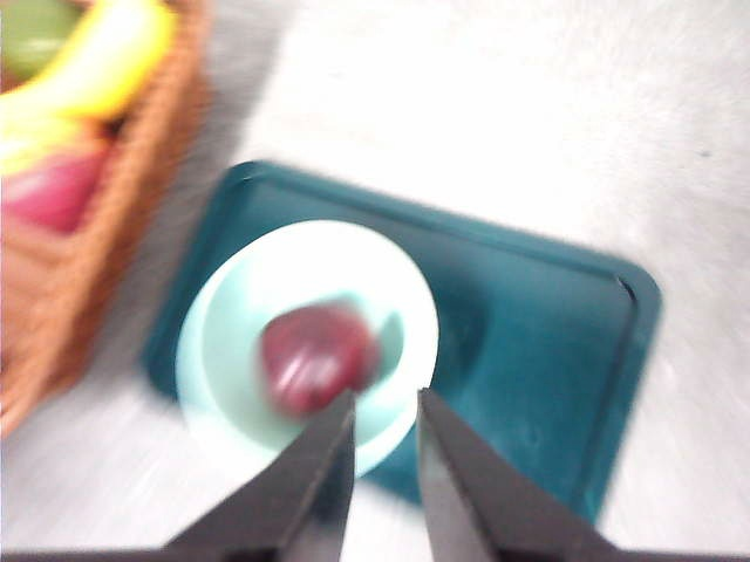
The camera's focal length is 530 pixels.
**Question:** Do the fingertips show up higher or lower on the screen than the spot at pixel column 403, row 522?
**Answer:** In the image, the fingertips appear higher than the spot at pixel column 403, row 522.

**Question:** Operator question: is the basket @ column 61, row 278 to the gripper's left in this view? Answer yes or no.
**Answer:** yes

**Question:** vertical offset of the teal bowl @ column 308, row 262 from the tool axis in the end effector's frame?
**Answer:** The up/down offset of the teal bowl @ column 308, row 262 from the tool axis, in gripper coordinates, is 2.1 centimeters down.

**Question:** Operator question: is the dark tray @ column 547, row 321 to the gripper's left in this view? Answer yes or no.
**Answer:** no

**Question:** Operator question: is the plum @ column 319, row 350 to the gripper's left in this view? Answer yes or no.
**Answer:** yes

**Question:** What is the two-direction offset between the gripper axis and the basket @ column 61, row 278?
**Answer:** Aligning the claw with the basket @ column 61, row 278 in the tool frame takes 16.7 centimeters left and 2.6 centimeters down.

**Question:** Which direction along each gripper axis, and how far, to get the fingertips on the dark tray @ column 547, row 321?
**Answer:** Go 8.5 centimeters right, 4.9 centimeters down and 14.7 centimeters forward.

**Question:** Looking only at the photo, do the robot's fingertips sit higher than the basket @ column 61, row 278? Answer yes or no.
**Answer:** No.

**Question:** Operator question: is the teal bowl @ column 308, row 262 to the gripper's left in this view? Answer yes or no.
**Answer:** yes

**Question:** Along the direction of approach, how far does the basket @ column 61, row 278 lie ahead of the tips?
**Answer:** About 15.2 centimeters along the axis.

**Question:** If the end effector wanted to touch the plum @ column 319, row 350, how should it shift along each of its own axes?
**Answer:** Using the gripper's own axes, the move from the fingertips to the plum @ column 319, row 350 is 3.0 centimeters left, 4.5 centimeters down and 10.9 centimeters forward.

